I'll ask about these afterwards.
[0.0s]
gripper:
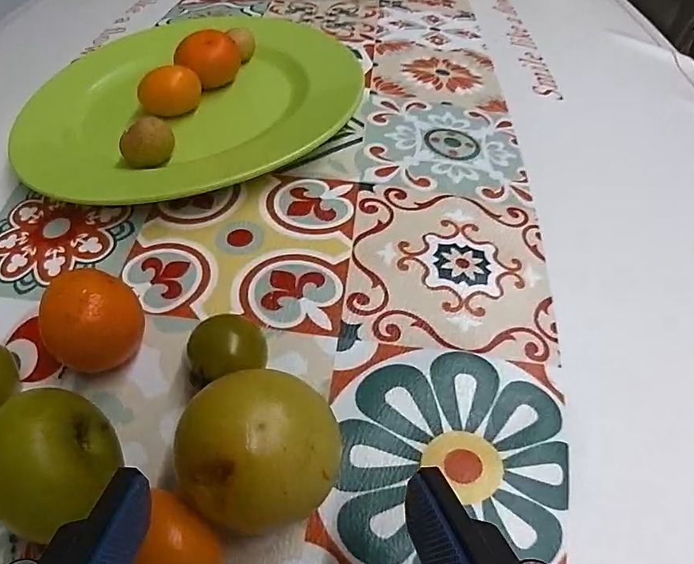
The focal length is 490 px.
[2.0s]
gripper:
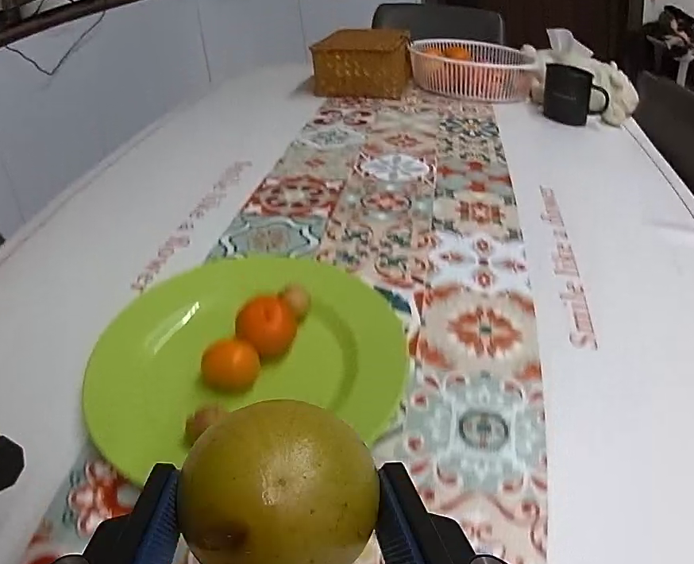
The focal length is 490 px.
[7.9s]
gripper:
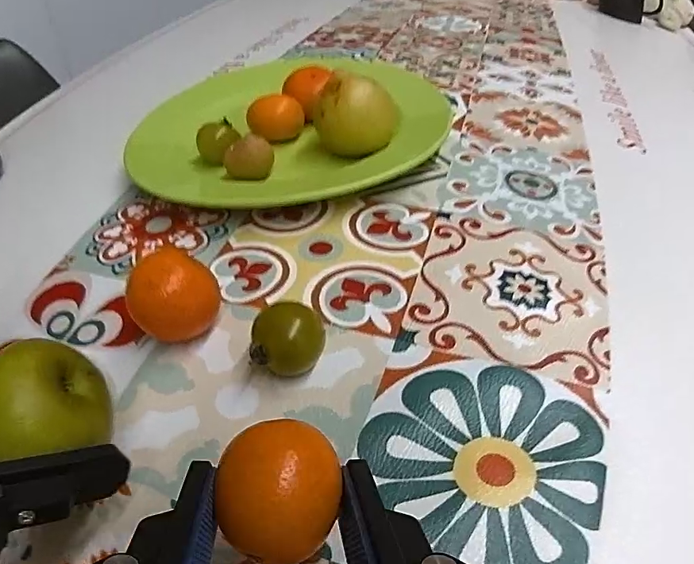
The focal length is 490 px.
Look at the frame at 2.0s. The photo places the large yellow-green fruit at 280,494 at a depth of 0.087 m.
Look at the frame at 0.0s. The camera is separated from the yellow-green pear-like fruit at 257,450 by 0.111 m.
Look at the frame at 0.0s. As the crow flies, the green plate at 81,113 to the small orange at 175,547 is 0.275 m.
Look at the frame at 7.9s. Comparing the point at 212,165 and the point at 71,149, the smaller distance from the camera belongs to the point at 212,165.
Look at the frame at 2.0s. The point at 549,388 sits 0.310 m from the camera.
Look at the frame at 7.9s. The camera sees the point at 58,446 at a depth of 0.118 m.
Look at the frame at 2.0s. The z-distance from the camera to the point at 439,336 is 0.351 m.
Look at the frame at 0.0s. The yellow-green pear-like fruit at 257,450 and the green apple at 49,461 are 0.058 m apart.
